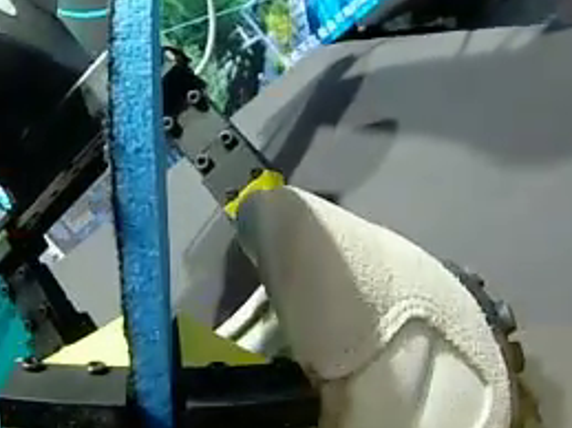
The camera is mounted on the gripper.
Looking at this photo, what's the depth of the insole seen at (x=138, y=129)? No need to be exact. Answer in a sentence.
=> The insole seen at (x=138, y=129) sits 0.07 m from the camera.
Camera-wise, point (x=206, y=312) or point (x=215, y=219), which is closer? Answer in a sentence.
=> Between point (x=206, y=312) and point (x=215, y=219), the one closer to the camera is point (x=206, y=312).
Which is further off, point (x=228, y=290) or point (x=173, y=186)? Answer in a sentence.
=> Between point (x=228, y=290) and point (x=173, y=186), the one lying at greater depth is point (x=173, y=186).
Tell me which of point (x=341, y=197) and point (x=171, y=182) sits nearer to the lens. Answer in a sentence.
=> In this photo, of point (x=341, y=197) and point (x=171, y=182), the one closer to the camera is point (x=341, y=197).
Tell me how far into the scene point (x=146, y=133) sits, measured from the camera. No need to be exact. Answer in a sentence.
=> The distance from the camera to point (x=146, y=133) is 0.07 m.
